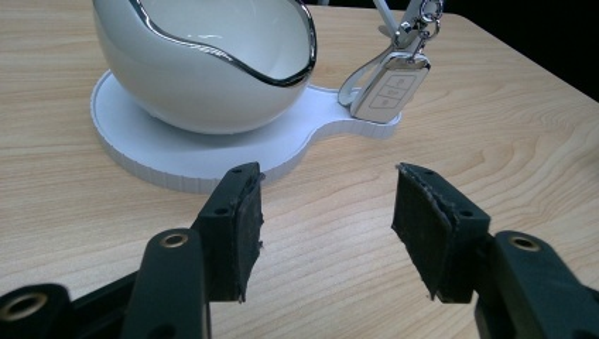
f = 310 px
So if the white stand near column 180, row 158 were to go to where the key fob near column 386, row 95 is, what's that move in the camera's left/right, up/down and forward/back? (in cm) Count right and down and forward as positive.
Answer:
[+14.9, -5.3, +4.7]
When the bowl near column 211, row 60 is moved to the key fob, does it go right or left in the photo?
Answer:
right
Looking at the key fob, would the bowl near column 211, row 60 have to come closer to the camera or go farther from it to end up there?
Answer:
farther
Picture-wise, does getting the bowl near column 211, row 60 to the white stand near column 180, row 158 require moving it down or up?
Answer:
down
